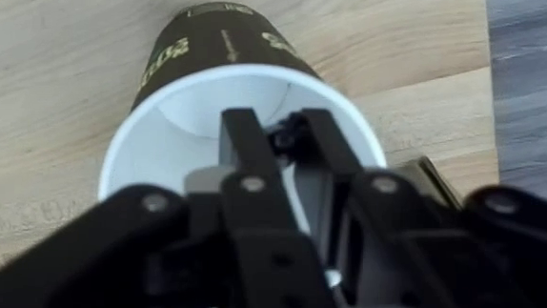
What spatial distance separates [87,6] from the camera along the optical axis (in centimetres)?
28.7

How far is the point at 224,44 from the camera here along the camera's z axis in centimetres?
21.3

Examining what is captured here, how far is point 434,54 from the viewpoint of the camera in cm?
32.3

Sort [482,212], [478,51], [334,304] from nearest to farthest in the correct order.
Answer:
[334,304]
[482,212]
[478,51]

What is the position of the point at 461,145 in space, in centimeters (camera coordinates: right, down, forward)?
(8.6, -0.5, 34.9)

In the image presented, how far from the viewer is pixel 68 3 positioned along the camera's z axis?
0.285 meters

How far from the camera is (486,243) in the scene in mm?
125

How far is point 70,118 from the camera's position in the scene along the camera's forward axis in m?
0.312

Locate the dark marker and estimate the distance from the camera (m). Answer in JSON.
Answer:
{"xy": [288, 140], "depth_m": 0.173}

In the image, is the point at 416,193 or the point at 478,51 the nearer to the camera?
the point at 416,193

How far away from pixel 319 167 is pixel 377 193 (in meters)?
0.025

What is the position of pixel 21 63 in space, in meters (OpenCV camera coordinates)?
(-0.111, -0.040, 0.295)

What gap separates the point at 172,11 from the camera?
0.965ft

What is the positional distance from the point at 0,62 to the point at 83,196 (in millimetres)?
79

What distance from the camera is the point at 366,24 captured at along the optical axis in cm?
31.2

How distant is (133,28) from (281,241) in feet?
0.690

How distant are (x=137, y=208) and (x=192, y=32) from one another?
135mm

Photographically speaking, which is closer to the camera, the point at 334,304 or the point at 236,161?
the point at 334,304
